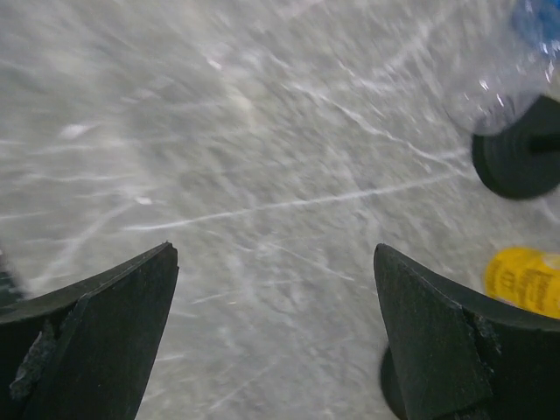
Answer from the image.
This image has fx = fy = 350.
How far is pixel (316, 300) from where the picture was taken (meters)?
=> 0.338 m
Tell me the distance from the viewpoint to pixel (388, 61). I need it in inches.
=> 13.2 in
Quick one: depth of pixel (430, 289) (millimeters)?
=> 93 mm
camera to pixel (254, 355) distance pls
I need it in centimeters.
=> 33.4 cm
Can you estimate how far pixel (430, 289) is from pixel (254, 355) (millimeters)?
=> 279 mm
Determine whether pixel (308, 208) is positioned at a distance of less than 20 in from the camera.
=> yes
